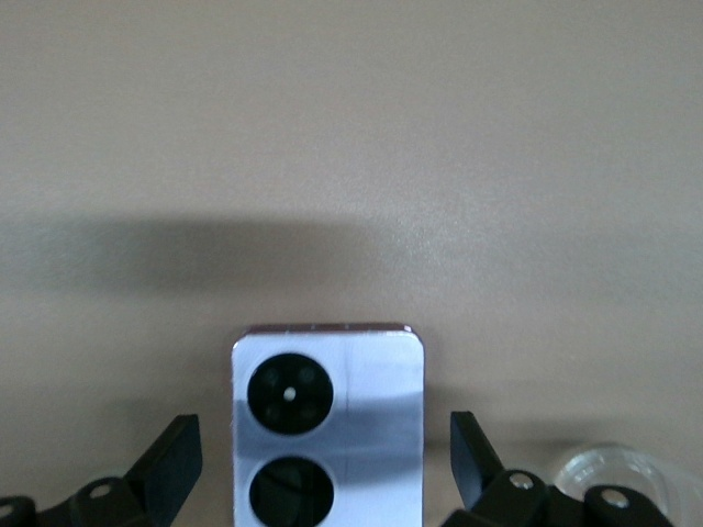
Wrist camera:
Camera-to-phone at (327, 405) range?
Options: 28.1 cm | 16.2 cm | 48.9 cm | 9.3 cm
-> 16.2 cm
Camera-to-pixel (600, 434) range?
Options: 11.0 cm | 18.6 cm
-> 18.6 cm
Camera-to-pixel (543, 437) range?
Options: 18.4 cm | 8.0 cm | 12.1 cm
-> 18.4 cm
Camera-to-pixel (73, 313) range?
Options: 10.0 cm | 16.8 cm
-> 16.8 cm
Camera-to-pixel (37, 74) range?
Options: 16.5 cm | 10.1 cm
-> 16.5 cm
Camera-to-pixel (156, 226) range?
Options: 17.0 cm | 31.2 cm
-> 17.0 cm
